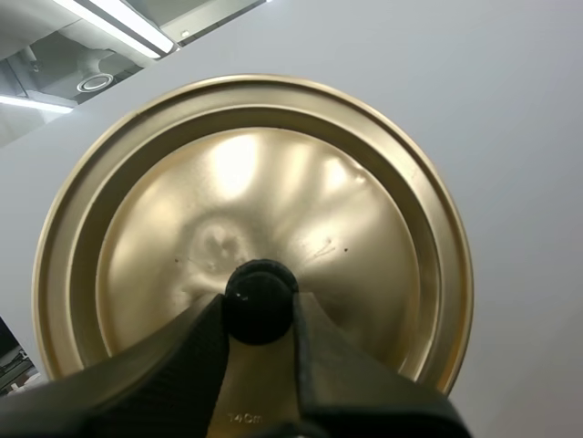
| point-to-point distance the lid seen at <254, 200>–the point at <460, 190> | 36 centimeters |
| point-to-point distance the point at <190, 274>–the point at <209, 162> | 5 centimeters |
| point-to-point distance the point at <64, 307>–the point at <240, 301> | 8 centimeters |
